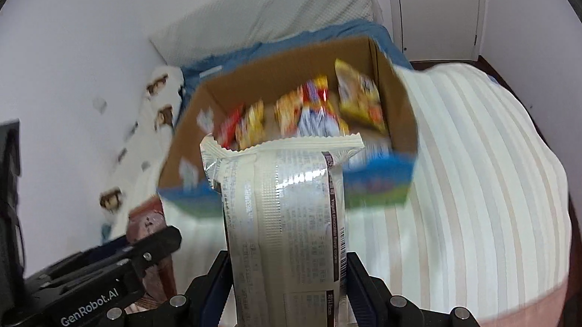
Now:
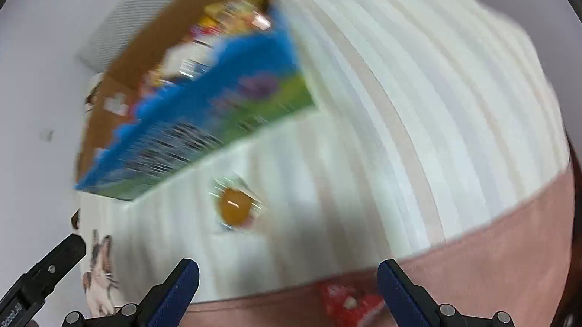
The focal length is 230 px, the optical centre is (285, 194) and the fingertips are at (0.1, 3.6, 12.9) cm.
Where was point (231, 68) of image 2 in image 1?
[371, 172]
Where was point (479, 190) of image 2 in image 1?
[495, 291]
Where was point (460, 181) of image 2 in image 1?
[486, 282]
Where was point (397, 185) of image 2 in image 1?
[447, 280]
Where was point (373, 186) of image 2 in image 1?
[431, 278]
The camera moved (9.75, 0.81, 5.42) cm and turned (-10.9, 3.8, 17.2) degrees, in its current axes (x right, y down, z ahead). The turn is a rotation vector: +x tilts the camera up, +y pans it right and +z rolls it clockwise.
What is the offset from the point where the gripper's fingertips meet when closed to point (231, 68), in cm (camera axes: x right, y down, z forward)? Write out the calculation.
In image 1: (371, 172)
Lens distortion: too large to triangulate
Depth ~ 14.7 cm
Right of the camera ~ -3.9 cm
Down from the camera ~ -9.3 cm
From the fingertips = (right, down, depth) - fingertips = (-3.9, -9.3, 14.7) - (0.1, 3.6, 12.9) = (-4.0, -12.9, 1.8) cm
Between the fingers? no
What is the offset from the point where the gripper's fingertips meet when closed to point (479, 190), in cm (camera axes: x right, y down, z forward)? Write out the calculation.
In image 1: (495, 291)
Lens distortion: too large to triangulate
Depth ~ 14.9 cm
Right of the camera ~ 17.2 cm
Down from the camera ~ -0.4 cm
From the fingertips = (right, down, depth) - fingertips = (17.2, -0.4, 14.9) - (0.1, 3.6, 12.9) = (17.1, -4.0, 2.0) cm
Between the fingers? no
